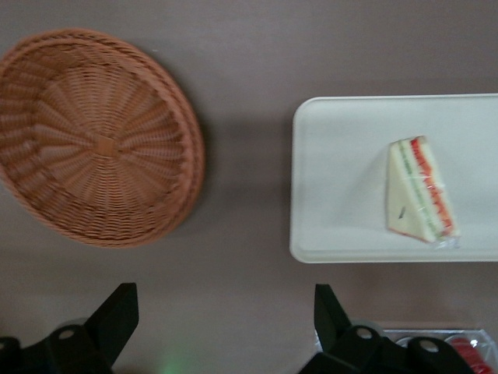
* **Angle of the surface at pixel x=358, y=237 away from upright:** 90°
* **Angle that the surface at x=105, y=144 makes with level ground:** 3°
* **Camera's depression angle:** 68°
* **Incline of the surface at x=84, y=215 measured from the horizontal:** 54°
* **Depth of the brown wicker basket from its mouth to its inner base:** 48 millimetres
